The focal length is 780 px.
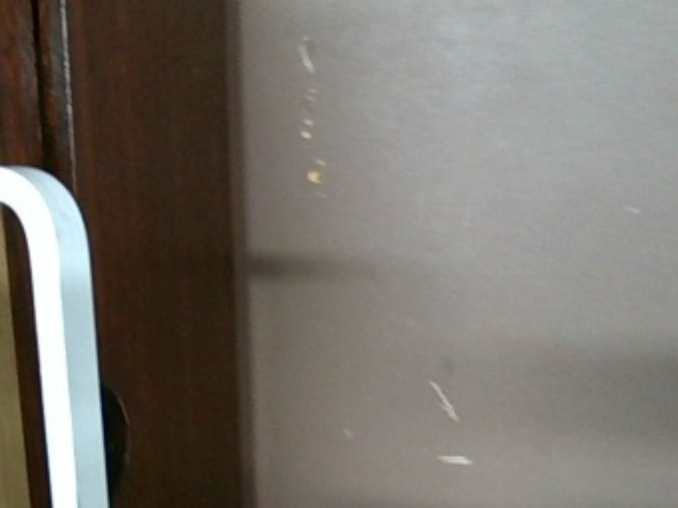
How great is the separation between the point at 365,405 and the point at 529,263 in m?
0.08

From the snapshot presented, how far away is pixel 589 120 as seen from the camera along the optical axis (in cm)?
27.5

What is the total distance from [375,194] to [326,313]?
5.1 centimetres

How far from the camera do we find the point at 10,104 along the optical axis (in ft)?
0.64

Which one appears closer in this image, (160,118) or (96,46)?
(96,46)

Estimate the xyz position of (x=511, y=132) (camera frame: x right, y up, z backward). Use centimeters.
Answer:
(6.0, 4.2, -28.3)

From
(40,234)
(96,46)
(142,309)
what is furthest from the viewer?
(142,309)

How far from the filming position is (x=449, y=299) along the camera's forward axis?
296 mm

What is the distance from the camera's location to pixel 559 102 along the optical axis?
278 millimetres

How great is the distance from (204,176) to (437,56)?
9.5cm

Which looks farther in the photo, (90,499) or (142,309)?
(142,309)

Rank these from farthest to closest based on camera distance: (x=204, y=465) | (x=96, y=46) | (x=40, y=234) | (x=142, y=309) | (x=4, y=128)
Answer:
(x=204, y=465), (x=142, y=309), (x=96, y=46), (x=4, y=128), (x=40, y=234)

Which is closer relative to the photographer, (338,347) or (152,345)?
(152,345)

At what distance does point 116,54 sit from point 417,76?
4.39 inches

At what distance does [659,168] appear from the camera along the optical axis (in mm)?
270

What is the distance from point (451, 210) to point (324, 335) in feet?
0.23

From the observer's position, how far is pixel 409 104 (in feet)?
0.96

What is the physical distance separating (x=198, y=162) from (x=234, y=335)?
0.246 ft

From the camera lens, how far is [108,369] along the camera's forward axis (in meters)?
0.23

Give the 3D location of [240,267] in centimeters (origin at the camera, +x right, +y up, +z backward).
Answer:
(-4.2, -0.6, -32.1)

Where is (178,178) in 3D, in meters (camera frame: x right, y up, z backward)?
(-0.057, 0.027, -0.273)

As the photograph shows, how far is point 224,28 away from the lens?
0.31 meters

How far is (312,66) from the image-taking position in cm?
30.3
